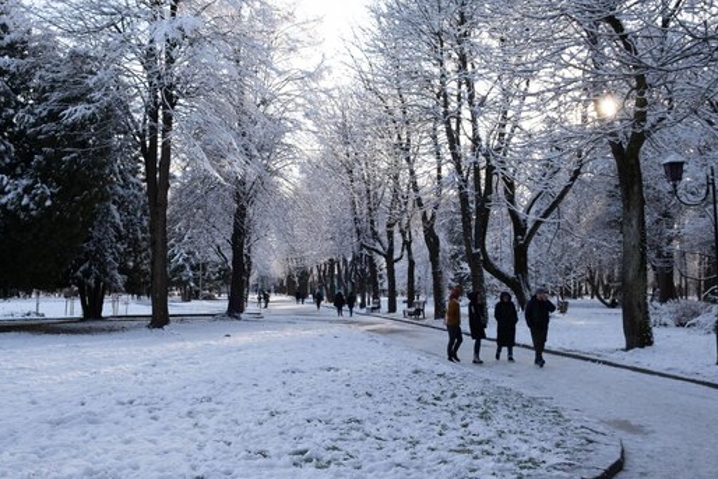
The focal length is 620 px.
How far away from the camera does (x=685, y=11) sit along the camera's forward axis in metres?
11.2

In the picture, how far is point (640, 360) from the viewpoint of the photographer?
14.5 metres

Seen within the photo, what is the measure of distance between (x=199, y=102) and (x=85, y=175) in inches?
174

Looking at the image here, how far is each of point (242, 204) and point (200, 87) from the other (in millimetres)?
9275

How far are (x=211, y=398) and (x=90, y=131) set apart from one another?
1522 cm

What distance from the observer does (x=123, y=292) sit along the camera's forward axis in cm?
2648

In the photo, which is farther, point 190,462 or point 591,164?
point 591,164

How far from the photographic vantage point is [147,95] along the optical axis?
777 inches

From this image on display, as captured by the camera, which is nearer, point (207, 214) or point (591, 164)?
point (591, 164)

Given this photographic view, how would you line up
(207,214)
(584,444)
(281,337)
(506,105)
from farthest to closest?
(207,214) → (281,337) → (506,105) → (584,444)

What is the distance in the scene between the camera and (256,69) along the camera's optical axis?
2210cm

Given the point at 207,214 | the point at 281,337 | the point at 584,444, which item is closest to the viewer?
the point at 584,444

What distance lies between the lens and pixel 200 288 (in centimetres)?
6935

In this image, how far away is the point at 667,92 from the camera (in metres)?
12.2

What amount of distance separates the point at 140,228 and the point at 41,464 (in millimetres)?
22030

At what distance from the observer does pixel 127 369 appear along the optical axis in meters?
10.8

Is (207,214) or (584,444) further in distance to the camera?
(207,214)

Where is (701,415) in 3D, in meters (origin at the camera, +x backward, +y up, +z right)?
(-8.84, -2.48, 4.82)

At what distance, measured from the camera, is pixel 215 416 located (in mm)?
7130

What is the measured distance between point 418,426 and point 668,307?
870 inches

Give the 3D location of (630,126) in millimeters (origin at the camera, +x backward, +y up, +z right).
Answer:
(-13871, 2486, 5971)

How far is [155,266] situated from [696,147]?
708 inches

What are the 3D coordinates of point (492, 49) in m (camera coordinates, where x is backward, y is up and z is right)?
(-14.09, 4.27, 2.99)
